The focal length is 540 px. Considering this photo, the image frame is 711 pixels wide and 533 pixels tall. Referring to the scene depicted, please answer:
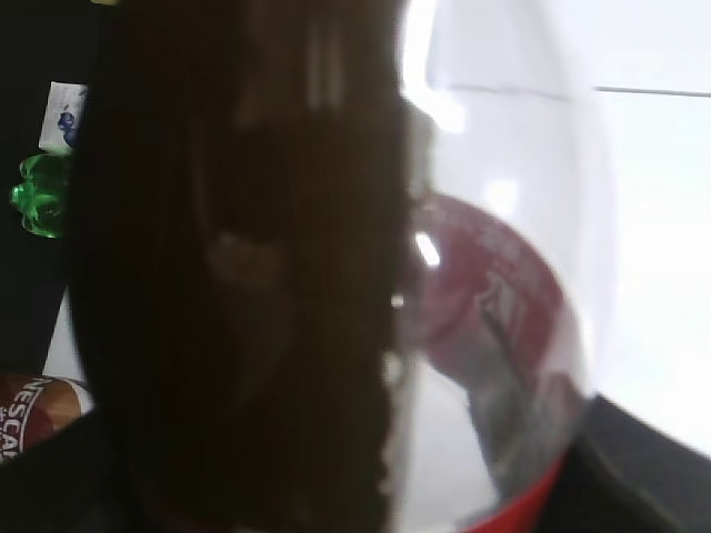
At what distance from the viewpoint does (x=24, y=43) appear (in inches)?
17.27

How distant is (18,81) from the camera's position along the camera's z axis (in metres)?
0.434
